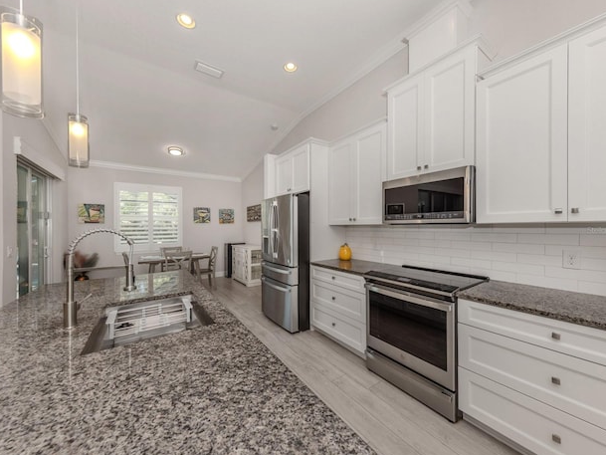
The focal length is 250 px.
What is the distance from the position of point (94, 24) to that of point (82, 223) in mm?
4008

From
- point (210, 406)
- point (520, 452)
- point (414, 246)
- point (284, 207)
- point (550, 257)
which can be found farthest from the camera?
point (284, 207)

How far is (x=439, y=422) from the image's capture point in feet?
5.57

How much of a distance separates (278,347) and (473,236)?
2.25m

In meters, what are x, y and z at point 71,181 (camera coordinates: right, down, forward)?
(-4.64, -0.91, 5.09)

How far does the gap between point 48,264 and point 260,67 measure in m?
4.54

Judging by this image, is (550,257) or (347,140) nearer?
(550,257)

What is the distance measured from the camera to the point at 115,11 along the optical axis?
254 centimetres

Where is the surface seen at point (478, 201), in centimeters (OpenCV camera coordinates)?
(130, -19, 182)

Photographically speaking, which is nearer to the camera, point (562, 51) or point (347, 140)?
point (562, 51)

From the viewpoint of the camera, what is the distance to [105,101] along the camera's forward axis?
3825 millimetres

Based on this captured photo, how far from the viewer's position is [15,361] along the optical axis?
0.85 m

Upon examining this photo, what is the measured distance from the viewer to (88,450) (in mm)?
505

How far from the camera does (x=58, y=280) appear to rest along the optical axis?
169 inches

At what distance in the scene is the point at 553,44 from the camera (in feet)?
4.92

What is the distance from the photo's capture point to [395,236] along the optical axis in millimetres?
2827

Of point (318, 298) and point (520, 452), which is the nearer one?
point (520, 452)

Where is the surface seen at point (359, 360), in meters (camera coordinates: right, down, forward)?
(0.57, 1.33, 2.46)

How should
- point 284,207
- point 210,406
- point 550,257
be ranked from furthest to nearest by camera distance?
1. point 284,207
2. point 550,257
3. point 210,406

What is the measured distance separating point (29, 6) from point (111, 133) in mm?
2185

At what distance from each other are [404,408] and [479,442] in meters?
0.46

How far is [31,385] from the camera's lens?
2.38ft

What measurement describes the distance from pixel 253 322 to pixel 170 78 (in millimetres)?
3631
